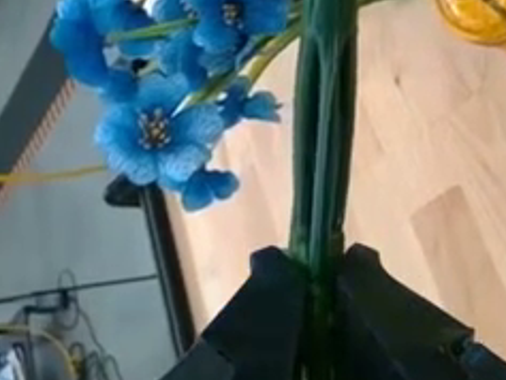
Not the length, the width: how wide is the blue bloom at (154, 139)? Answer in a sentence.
For the blue bloom at (154, 139), the width is 3.1 cm.
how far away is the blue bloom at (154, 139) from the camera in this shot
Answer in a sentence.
In this image, the depth of the blue bloom at (154, 139) is roughly 19.4 cm.
